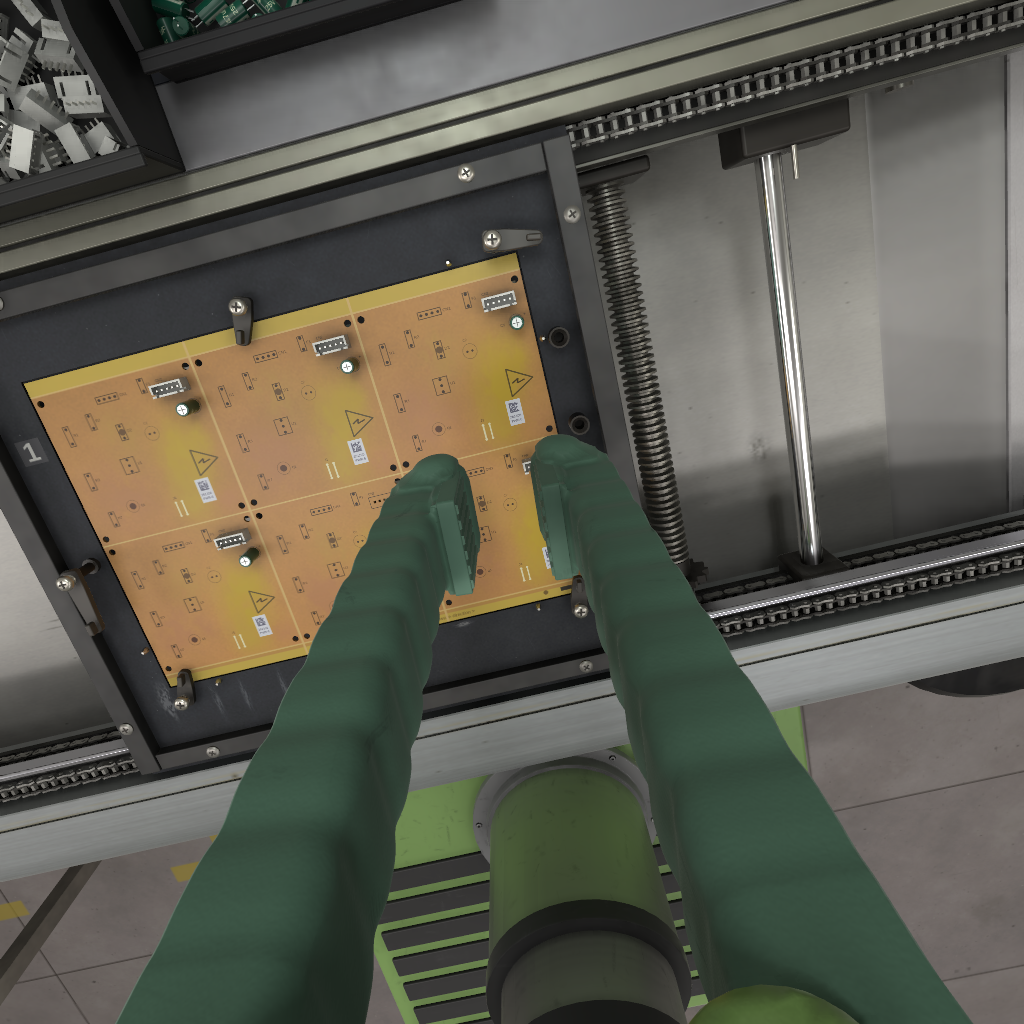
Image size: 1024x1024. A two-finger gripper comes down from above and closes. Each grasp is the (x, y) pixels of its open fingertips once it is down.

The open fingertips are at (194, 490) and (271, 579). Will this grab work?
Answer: No

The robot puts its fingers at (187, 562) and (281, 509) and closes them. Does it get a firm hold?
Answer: Yes

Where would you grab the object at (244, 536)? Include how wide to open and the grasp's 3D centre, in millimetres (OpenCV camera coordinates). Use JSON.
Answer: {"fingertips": [[178, 553], [290, 520]], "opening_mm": 60, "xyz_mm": [-139, 13, 325]}

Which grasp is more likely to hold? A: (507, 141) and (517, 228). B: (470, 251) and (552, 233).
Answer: B

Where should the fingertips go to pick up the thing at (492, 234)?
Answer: [[509, 202], [512, 280]]

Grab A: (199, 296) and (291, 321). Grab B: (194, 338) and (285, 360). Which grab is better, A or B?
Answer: A

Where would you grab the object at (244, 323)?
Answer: [[217, 317], [269, 324]]

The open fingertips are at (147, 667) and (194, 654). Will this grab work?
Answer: No

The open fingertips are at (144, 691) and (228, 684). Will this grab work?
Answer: Yes

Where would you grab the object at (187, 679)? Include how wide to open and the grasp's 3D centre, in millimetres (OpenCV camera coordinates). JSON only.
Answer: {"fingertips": [[159, 687], [214, 687]], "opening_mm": 29, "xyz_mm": [-176, 95, 351]}

